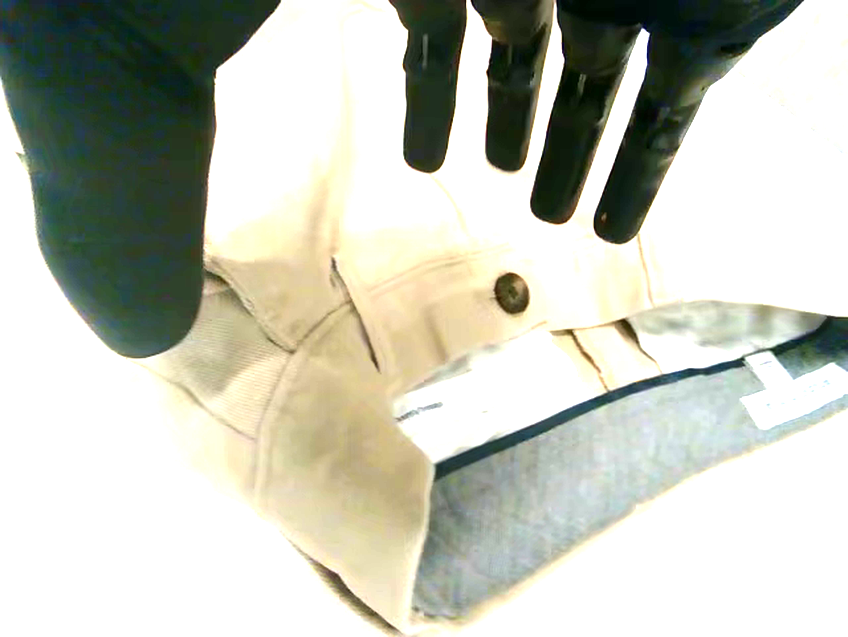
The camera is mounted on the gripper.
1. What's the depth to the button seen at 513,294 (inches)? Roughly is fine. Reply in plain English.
It's 9 inches away.
